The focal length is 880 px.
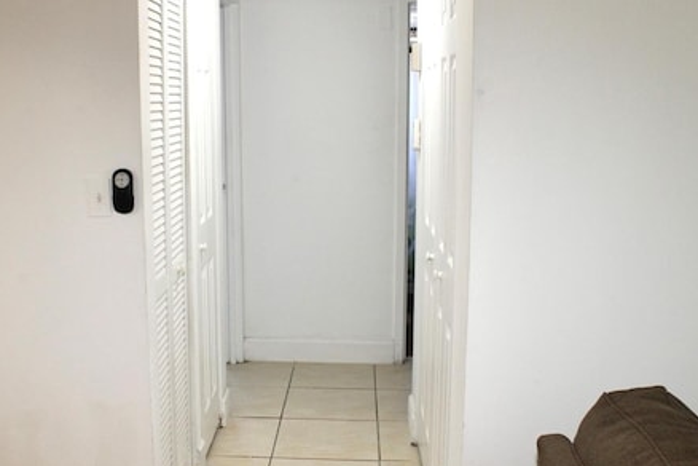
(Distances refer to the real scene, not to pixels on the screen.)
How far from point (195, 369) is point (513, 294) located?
1.46 meters

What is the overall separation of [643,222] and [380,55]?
252cm

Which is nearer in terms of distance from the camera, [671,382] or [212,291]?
[671,382]

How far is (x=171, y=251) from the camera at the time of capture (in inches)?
116

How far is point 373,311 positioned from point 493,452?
2443 mm

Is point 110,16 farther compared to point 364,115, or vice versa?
point 364,115

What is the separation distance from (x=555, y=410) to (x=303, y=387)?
2.25 m

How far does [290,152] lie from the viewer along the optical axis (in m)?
4.64

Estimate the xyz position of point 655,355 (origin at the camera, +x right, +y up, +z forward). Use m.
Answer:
(0.78, -0.31, 2.32)

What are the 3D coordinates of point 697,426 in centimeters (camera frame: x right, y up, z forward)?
(58, -33, 153)

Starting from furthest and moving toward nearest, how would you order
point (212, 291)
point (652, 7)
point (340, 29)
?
point (340, 29) → point (212, 291) → point (652, 7)

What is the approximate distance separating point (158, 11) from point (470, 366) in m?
1.42

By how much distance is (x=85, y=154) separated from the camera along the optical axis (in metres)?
2.49

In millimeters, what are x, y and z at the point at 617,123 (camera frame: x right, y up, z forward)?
(658, 268, 2226)

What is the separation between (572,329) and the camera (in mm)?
2314

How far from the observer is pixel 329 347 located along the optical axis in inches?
190

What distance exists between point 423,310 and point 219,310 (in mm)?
924

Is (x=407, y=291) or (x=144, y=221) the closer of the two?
(x=144, y=221)

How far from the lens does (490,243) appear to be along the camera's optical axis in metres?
2.26

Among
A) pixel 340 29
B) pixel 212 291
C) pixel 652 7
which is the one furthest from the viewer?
pixel 340 29

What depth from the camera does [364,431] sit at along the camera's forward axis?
3.88m

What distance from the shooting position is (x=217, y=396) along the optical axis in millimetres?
3836

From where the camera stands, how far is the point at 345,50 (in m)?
4.55
